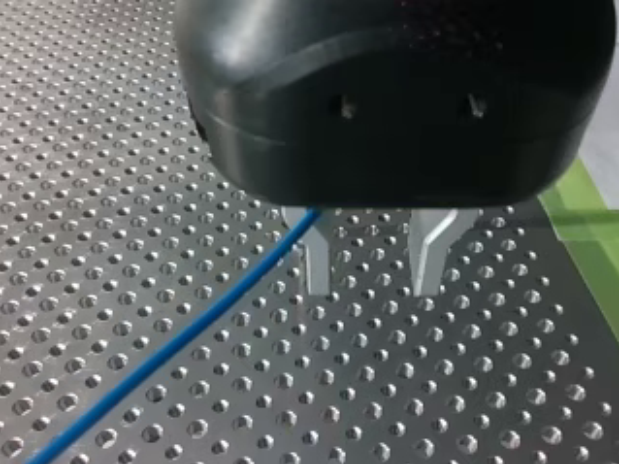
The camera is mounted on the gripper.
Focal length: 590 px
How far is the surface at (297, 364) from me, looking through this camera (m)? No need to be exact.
Approx. 0.29 m.
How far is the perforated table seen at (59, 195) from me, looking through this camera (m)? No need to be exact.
Approx. 0.38 m.
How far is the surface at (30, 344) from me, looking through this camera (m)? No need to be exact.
Approx. 0.30 m.
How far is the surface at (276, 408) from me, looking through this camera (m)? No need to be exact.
Approx. 0.27 m.
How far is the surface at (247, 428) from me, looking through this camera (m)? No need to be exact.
Approx. 0.27 m.
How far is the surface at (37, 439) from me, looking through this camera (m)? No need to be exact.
Approx. 0.26 m.
